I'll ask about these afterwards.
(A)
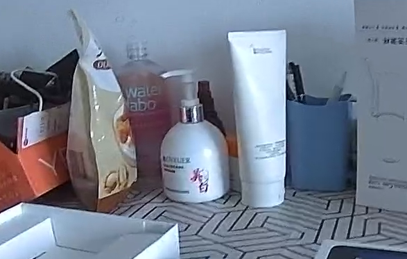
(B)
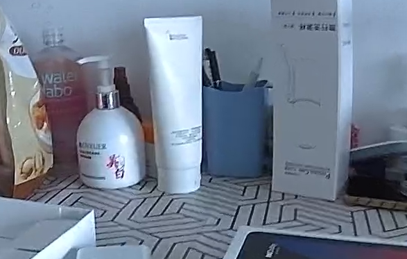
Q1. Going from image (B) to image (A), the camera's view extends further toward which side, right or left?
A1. left

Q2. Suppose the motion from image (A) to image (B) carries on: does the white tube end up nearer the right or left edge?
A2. left

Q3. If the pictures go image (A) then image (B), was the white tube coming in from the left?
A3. no

